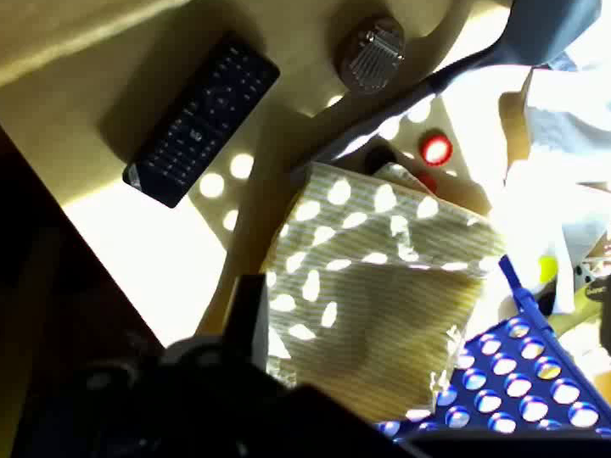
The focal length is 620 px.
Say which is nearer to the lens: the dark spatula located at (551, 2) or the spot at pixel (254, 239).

The dark spatula located at (551, 2)

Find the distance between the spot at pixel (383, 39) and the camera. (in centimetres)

52.2 centimetres

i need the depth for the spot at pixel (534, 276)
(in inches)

27.2 inches

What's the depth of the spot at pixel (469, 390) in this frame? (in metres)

0.625 metres

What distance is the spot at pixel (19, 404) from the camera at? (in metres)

0.971 metres

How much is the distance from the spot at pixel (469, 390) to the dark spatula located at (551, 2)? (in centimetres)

37.2 centimetres

